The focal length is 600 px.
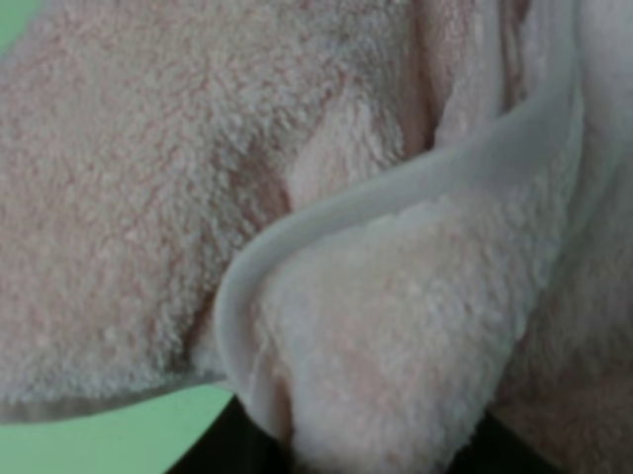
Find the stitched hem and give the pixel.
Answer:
(396,197)

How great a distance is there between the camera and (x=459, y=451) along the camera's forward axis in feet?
0.271

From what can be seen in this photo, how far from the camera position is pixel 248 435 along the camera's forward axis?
0.292 feet
